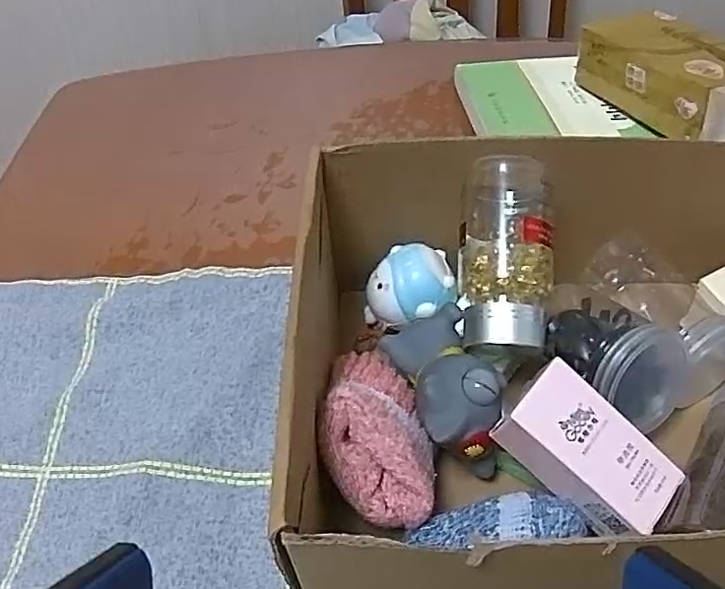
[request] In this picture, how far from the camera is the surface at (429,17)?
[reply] 100.8 centimetres
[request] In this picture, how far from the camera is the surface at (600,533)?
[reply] 29.5 centimetres
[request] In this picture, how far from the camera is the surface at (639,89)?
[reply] 50.5 centimetres
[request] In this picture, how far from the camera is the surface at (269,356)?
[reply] 41.3 centimetres
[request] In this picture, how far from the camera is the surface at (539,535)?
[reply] 27.3 centimetres
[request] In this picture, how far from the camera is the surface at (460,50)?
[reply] 66.4 centimetres
